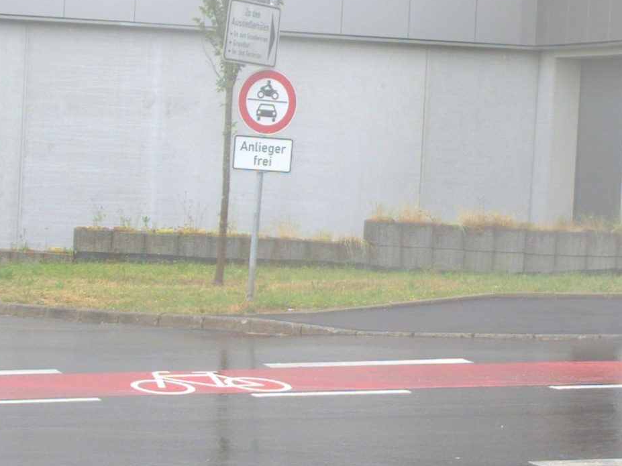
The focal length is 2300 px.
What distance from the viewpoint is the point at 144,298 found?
2198cm

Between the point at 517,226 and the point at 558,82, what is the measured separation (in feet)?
19.5

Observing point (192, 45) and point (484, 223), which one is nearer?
point (484, 223)

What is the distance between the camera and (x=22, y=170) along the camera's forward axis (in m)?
32.9

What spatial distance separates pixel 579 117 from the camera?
1313 inches

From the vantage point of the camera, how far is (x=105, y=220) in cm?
3312

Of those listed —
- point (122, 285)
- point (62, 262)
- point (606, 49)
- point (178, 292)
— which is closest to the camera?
point (178, 292)

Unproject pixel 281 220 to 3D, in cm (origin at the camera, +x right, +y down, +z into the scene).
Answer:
(-43, -17, 3350)

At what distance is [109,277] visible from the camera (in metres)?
25.1

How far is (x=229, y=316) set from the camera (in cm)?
2015

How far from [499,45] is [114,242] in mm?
8475

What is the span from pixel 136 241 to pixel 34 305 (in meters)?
6.01

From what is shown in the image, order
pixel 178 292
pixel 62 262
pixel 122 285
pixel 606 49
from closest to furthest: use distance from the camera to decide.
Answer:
pixel 178 292, pixel 122 285, pixel 62 262, pixel 606 49

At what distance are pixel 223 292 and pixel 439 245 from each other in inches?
246

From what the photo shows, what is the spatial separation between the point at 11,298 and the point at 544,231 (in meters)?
8.51

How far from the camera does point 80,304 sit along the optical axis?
850 inches

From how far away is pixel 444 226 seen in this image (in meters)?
28.4

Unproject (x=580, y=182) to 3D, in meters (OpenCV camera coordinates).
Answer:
(3.93, -0.72, 33.45)

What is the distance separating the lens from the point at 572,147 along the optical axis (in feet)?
110

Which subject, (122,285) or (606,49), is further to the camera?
(606,49)

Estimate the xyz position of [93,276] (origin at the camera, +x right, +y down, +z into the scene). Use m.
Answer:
(-2.37, 0.47, 25.09)

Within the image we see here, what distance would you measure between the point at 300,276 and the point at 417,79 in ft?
27.5

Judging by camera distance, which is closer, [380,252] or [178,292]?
[178,292]
